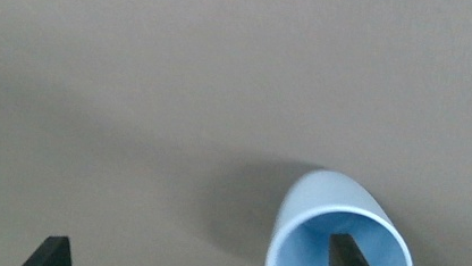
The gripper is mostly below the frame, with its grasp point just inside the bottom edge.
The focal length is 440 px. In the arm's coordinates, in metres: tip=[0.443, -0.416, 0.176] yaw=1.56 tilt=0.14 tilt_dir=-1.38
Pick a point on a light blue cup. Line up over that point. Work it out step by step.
Light blue cup: at (325, 205)
Going straight down, the gripper lands at: (248, 150)
Gap right in the picture ≈ 0.052 m
Gap up in the picture ≈ -0.011 m
Picture right, in the arm's axes = (cos(yaw), sin(yaw)) = (cos(1.56), sin(1.56)) = (0.011, 1.000)
Picture up, in the arm's axes = (-sin(yaw), cos(yaw)) = (-1.000, 0.011)
Move = gap right × picture right + gap up × picture up = 0.052 × (0.011, 1.000) + (-0.011) × (-1.000, 0.011) = (0.012, 0.052) m
Goal = tip + move = (0.443, -0.416) + (0.012, 0.052) = (0.455, -0.364) m
Length of the move = √(0.012² + 0.052²) = 0.053 m
Lined up before moving (within 0.02 m)? 0.053 ≥ 0.02, so no
